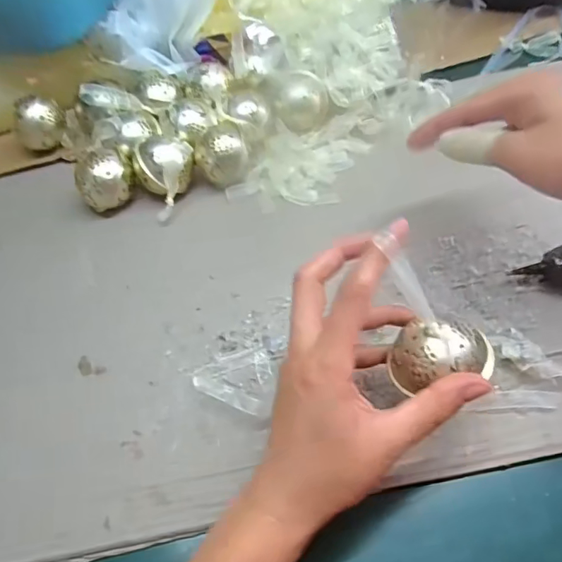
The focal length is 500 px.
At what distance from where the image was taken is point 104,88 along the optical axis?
51.6 centimetres

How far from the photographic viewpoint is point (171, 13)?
51.3 cm

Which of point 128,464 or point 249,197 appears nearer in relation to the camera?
point 128,464

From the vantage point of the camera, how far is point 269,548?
0.823ft

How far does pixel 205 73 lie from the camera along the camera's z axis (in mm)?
516

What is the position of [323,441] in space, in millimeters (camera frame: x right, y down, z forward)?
(22, 82, 257)

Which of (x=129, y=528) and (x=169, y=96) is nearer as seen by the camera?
(x=129, y=528)

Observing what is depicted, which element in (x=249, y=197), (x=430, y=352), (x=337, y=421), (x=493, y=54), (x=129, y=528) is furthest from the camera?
(x=493, y=54)

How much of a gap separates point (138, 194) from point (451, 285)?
0.307m

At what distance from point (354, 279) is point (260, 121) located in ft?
0.943

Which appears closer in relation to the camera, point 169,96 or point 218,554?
point 218,554

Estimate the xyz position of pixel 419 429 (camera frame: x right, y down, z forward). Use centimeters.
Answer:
(7.3, 7.8, 26.5)

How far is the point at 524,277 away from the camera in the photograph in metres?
0.411

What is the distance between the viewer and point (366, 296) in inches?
10.27

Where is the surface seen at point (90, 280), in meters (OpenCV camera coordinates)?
(-0.168, 0.000, 0.442)

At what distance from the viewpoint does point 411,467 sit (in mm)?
333

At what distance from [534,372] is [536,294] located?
0.256ft

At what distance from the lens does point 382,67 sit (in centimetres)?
51.4

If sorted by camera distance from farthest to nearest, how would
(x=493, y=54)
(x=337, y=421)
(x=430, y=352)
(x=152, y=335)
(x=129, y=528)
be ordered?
(x=493, y=54)
(x=152, y=335)
(x=129, y=528)
(x=430, y=352)
(x=337, y=421)

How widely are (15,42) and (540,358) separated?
0.566m

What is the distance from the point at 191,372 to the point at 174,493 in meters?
0.088

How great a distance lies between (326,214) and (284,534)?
0.281m

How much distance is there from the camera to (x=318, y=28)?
516 mm
